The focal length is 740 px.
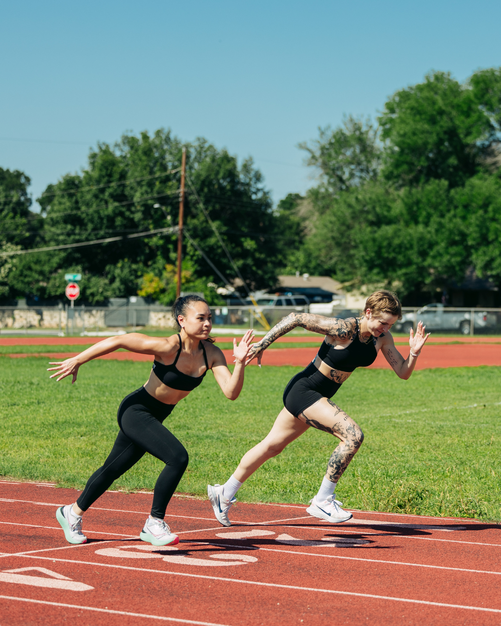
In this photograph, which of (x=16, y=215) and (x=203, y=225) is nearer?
(x=203, y=225)

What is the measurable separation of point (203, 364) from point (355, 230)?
159ft

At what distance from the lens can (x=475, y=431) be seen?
39.4 ft

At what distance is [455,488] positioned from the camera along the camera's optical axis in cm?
807

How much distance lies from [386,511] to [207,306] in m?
3.23

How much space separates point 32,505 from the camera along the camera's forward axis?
23.9ft

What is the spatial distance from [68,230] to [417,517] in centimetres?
6075

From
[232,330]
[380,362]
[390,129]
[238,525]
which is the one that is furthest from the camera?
[390,129]

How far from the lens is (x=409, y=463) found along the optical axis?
376 inches

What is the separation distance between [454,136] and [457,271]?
31.8 ft

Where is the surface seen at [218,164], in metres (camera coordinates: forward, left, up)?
(68.25, 2.95, 13.75)

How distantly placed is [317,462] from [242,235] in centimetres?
5978

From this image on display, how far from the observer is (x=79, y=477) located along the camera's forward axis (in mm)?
8656

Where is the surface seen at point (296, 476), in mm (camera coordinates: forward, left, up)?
(8852, -550, -1973)

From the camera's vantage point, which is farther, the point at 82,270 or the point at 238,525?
the point at 82,270

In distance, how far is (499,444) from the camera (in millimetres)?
10773

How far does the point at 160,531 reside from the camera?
5.50 metres

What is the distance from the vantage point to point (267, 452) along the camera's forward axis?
6.34 metres

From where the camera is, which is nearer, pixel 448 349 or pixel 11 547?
pixel 11 547

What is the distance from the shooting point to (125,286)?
207 ft

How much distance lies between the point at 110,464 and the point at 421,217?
1811 inches

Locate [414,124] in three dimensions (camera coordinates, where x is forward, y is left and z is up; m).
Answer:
(50.44, -11.21, 12.90)

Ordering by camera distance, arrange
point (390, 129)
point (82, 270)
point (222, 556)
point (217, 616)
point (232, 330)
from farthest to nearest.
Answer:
point (82, 270) → point (390, 129) → point (232, 330) → point (222, 556) → point (217, 616)
